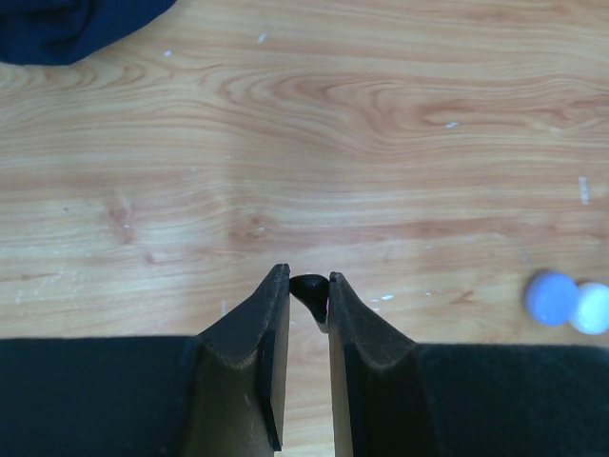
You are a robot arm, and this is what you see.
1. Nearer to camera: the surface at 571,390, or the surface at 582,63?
The surface at 571,390
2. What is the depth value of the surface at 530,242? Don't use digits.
Thirty-four centimetres
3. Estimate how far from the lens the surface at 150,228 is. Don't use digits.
Twenty-six centimetres
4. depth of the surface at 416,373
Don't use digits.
Three centimetres
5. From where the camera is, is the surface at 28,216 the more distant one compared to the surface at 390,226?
No
